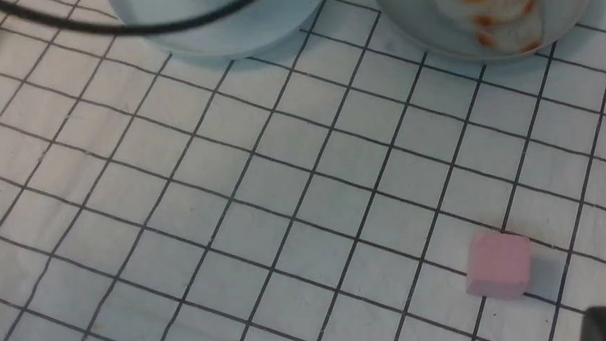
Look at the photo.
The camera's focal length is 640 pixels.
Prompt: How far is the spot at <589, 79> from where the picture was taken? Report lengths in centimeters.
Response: 49 cm.

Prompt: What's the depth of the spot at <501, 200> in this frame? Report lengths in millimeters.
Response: 452 mm.

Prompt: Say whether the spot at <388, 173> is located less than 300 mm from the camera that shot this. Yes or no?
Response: No.

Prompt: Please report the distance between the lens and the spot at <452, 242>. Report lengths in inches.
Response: 17 in.

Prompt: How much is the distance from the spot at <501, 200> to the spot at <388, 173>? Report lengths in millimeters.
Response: 85 mm.

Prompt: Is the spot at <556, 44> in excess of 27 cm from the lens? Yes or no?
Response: Yes.

